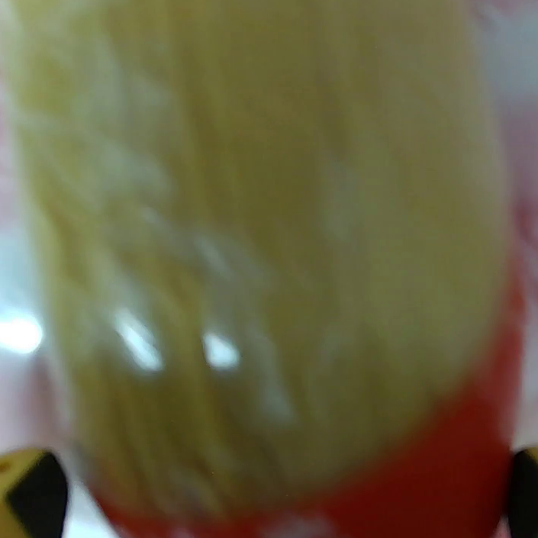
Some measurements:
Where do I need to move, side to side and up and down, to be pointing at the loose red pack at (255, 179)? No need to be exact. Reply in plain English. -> Shift it 0.01 m left and 0.06 m up.
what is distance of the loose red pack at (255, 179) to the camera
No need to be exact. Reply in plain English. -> I'd estimate 0.06 m.
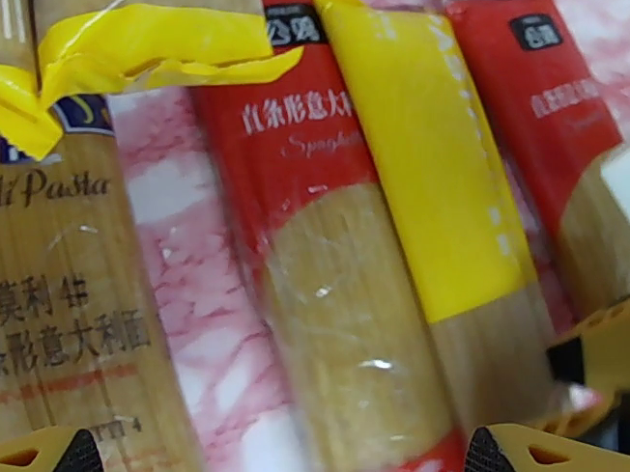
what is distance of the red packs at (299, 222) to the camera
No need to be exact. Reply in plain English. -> I'd estimate 0.25 m.
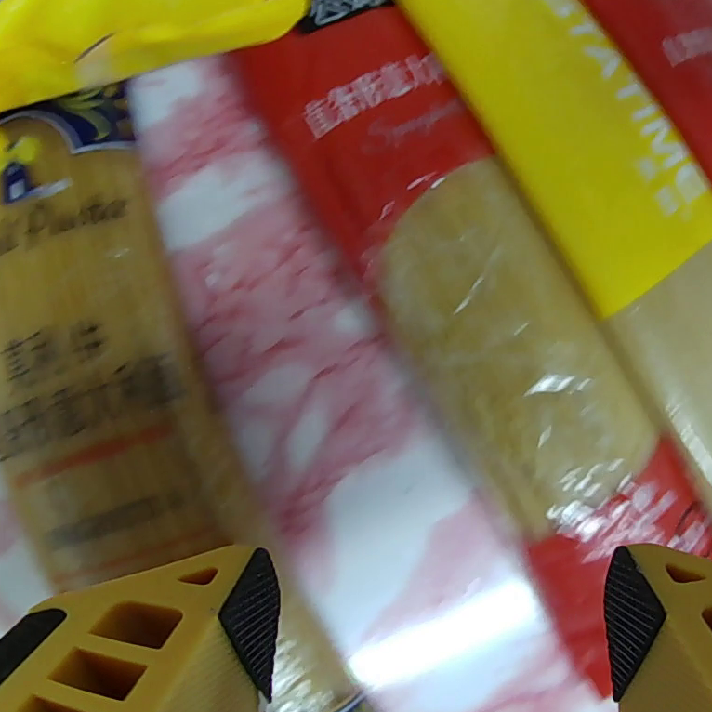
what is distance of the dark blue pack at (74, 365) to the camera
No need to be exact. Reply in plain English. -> I'd estimate 0.15 m.
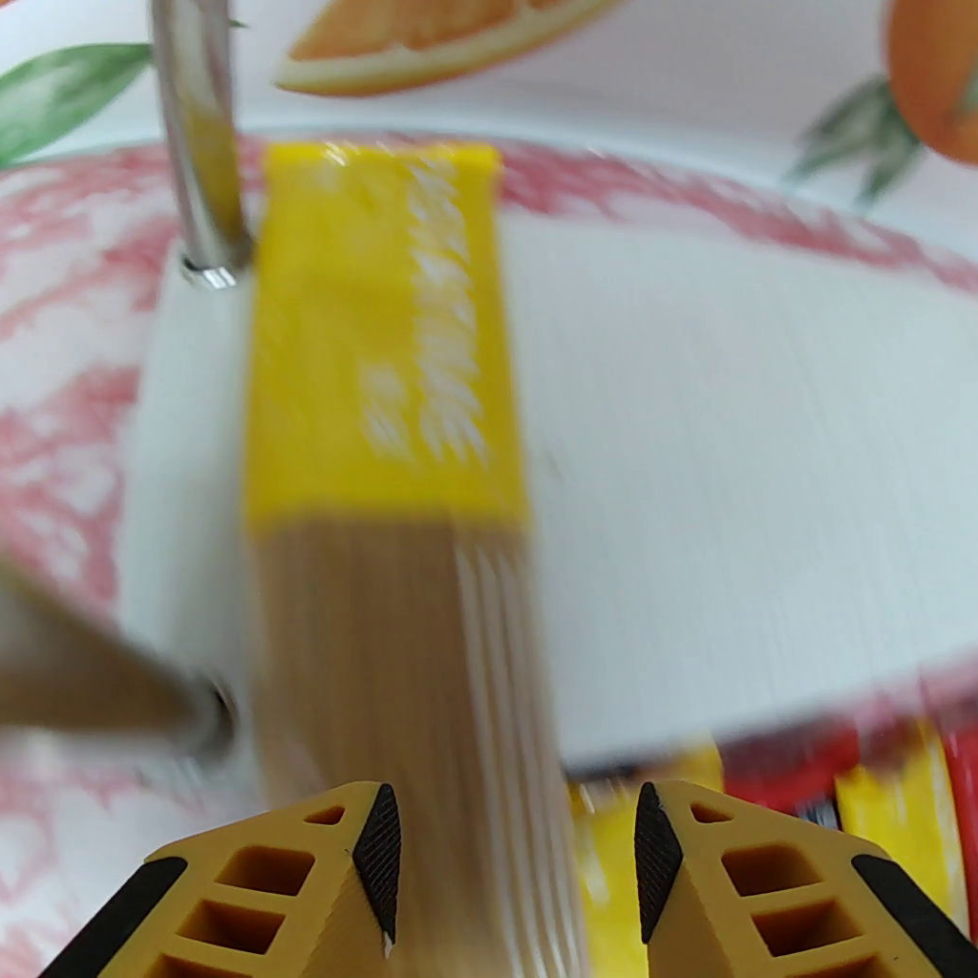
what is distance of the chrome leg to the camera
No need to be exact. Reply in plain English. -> I'd estimate 0.15 m.
